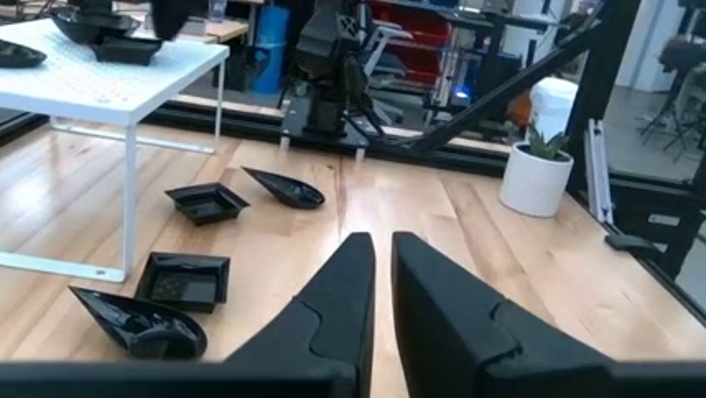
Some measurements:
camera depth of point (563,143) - 0.703 m
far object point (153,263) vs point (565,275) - point (565,275)
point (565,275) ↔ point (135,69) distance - 0.446 m
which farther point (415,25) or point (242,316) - point (415,25)
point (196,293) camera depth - 0.384 m
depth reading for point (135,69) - 0.439 m
